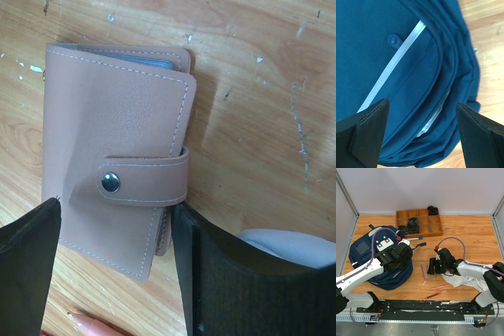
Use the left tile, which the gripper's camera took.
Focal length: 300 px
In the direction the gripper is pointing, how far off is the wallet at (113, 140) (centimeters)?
It's 1.1 cm.
